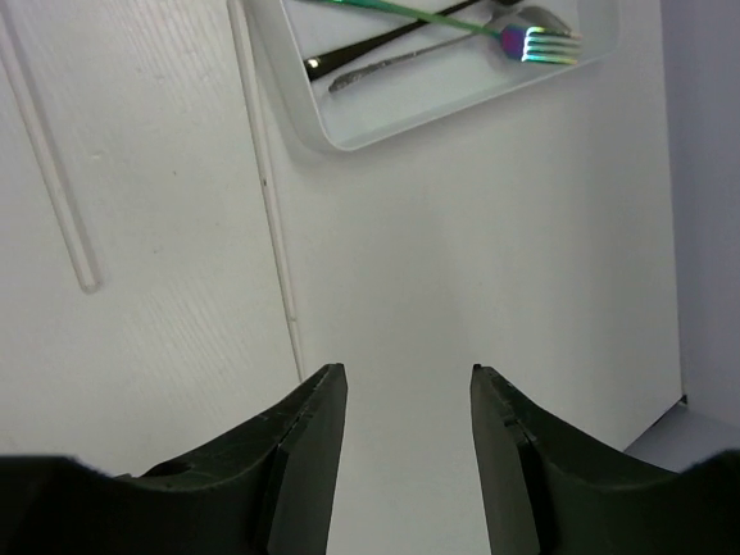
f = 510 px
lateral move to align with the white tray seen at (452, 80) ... 30mm to the right
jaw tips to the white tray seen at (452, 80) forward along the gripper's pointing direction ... 261mm
